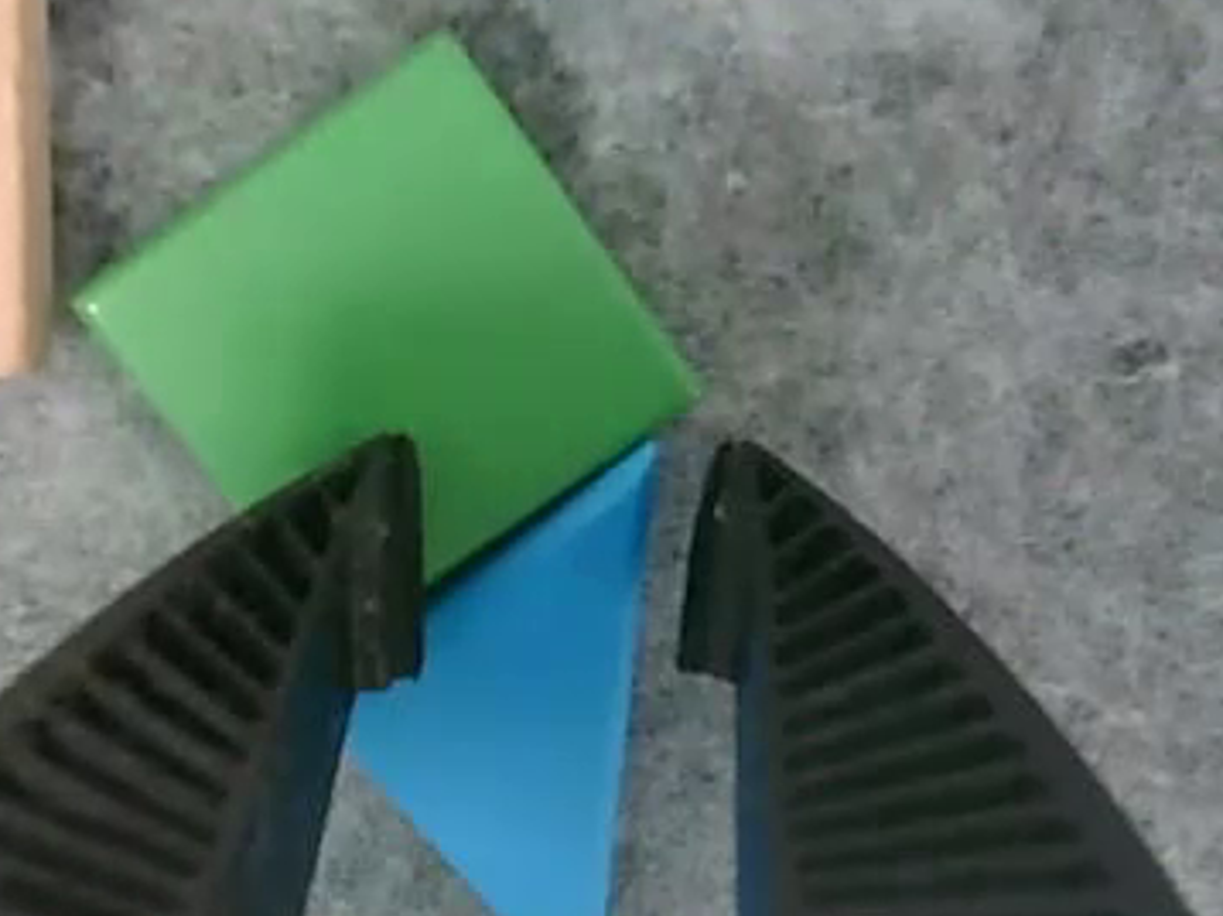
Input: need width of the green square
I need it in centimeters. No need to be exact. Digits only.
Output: 4
